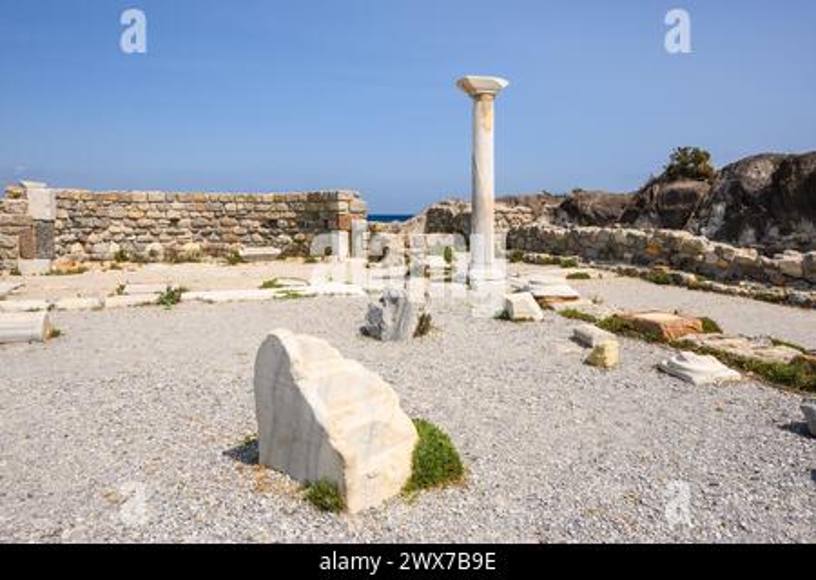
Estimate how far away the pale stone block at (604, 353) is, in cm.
622.7
